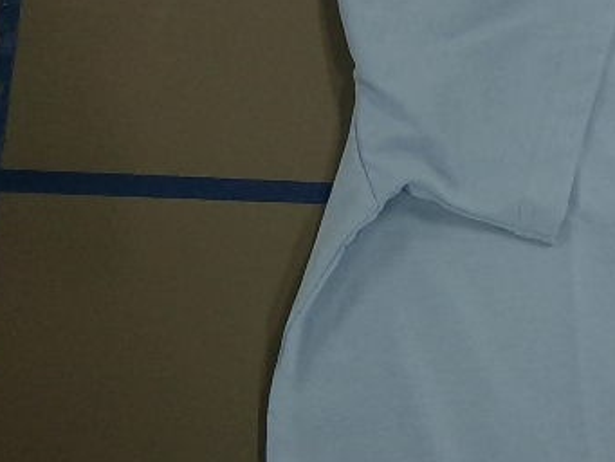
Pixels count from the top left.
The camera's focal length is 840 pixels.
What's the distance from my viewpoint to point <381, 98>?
It's 381 mm away.

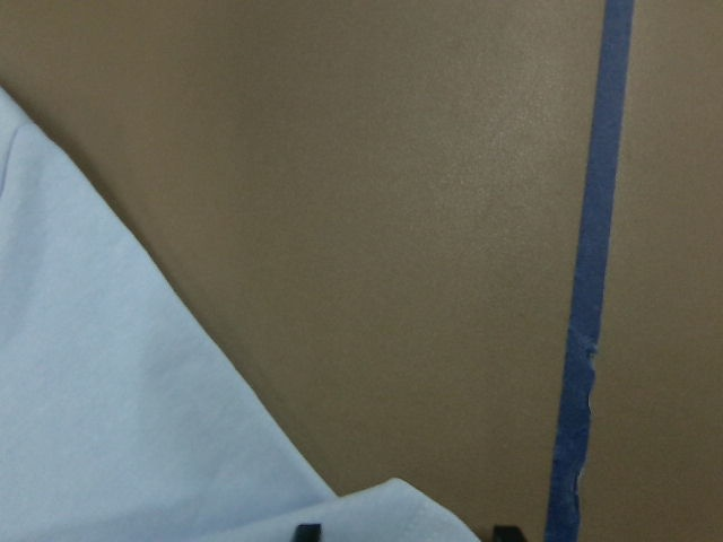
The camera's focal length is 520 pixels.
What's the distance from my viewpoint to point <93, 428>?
It's 169 mm away.

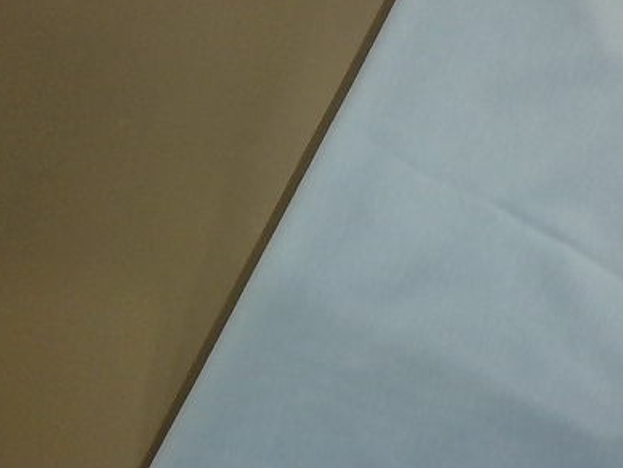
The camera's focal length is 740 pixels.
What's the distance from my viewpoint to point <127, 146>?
It's 278 mm away.

